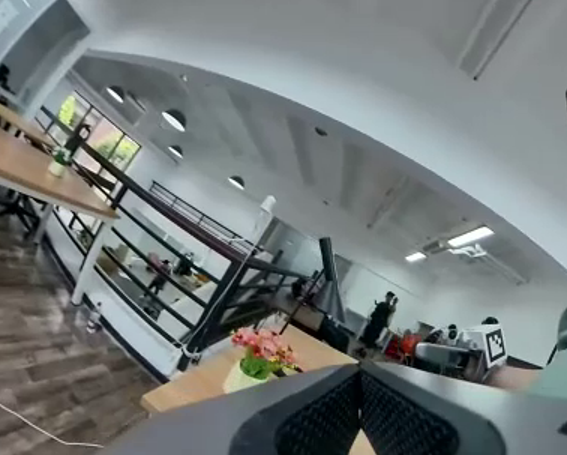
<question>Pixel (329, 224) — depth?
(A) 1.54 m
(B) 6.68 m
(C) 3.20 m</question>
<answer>B</answer>
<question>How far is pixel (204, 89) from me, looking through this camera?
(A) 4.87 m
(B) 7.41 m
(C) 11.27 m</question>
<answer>A</answer>
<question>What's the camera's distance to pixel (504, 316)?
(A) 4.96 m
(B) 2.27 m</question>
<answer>B</answer>
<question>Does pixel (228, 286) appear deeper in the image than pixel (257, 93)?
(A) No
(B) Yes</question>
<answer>A</answer>
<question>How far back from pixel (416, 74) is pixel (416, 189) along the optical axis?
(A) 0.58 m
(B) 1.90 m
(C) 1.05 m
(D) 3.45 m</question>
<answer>B</answer>
